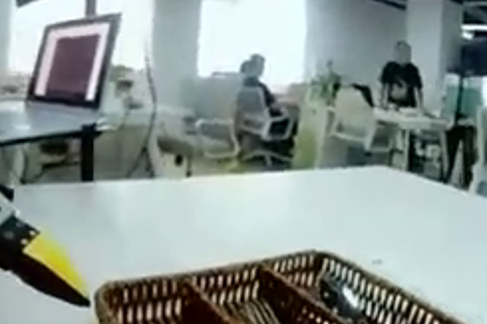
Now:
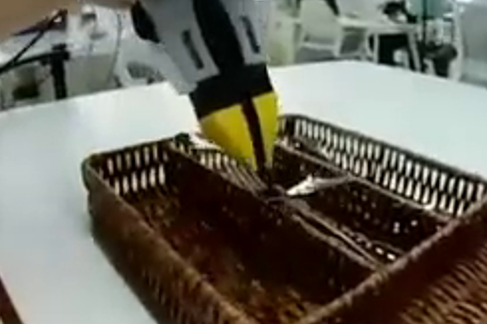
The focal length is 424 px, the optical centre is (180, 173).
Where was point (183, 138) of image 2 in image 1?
[205, 274]
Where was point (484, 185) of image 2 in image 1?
out of view
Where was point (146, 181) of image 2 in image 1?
[161, 312]
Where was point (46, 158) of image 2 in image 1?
hidden
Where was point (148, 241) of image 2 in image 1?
out of view
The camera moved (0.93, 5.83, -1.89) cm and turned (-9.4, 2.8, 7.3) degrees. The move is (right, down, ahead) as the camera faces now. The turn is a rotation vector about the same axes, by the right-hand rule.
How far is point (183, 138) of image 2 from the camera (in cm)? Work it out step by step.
Same point in image 1: (205, 274)
Lens distortion: small
Corrected for the turn = (205, 274) rotated by (9.4, -2.8, -7.3) degrees = (192, 200)
Parallax in y = 200 - 138 = 62 px
Pixels from centre = 200 - 173 = 27 px
Depth = (focal length × move down - pixels from centre × move ahead) / parallax = (424 × 5.83 - 27 × (-1.89)) / 62 = (2471.92 - (-51.03)) / 62 = 2522.95 / 62 = 40.7 cm
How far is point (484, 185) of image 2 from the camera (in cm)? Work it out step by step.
Same point in image 1: out of view, so can't triangulate
Depth ≈ 27.7 cm
